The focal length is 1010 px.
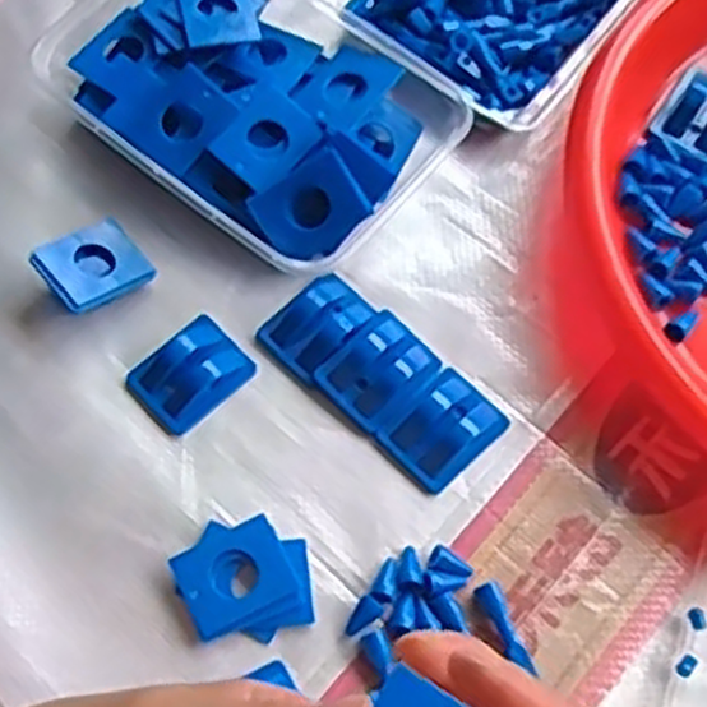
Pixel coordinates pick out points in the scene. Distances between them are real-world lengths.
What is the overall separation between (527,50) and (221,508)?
249 mm

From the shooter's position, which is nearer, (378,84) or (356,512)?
(356,512)

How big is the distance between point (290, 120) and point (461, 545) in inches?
7.37

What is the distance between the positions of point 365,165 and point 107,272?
116mm

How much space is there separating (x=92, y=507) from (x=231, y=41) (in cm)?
21.3

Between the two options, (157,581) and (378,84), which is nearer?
(157,581)

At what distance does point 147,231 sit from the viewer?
43.4 cm

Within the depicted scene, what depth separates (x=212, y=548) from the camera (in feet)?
1.235

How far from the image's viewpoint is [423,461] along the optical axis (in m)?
0.404

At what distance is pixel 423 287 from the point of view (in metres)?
0.439

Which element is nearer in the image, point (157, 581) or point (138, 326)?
point (157, 581)

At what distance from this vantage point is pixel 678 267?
44.8 centimetres

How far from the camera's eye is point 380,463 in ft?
1.342

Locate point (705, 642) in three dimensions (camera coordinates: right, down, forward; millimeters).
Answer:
(125, 106, 391)

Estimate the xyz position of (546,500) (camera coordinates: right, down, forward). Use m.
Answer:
(0.073, 0.058, 0.409)

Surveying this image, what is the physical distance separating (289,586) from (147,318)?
12.5 centimetres

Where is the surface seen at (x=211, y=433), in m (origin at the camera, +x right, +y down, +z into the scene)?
(-0.058, 0.032, 0.403)

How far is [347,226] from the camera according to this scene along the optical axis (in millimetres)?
421

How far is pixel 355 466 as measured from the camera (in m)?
0.407

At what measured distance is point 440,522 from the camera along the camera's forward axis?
0.400 meters

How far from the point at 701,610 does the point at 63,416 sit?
0.251 metres
